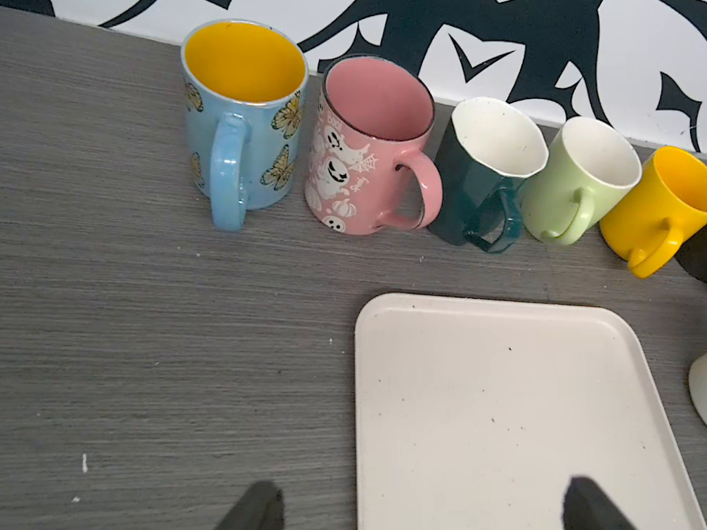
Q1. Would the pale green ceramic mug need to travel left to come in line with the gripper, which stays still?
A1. yes

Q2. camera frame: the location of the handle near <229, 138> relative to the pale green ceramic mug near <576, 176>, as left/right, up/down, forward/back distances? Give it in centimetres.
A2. left 26.0cm, then up 1.0cm, then back 10.9cm

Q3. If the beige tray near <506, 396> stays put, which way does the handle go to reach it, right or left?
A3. right

